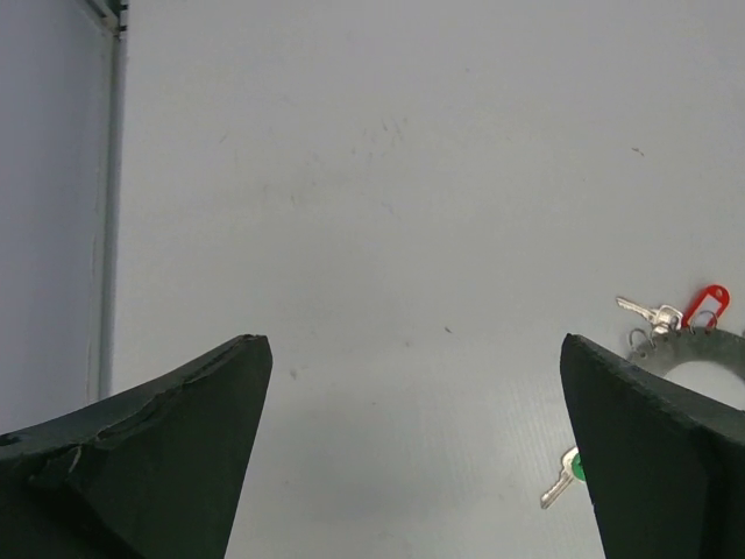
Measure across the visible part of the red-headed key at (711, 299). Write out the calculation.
True size ≈ 4.1 cm
Edge pixels: (695, 326), (721, 285)
Apparent size = sqrt((721 - 695)^2 + (326 - 285)^2) = 49 px
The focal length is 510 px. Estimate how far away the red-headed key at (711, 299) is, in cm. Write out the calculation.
Depth = focal length * true size / apparent size = 510 * 4.1 / 49 = 42.7 cm
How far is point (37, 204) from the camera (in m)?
0.45
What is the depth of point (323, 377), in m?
0.42
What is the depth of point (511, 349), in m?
0.41
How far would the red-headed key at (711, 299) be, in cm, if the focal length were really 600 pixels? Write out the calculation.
Depth = focal length * true size / apparent size = 600 * 4.1 / 49 = 50.2 cm
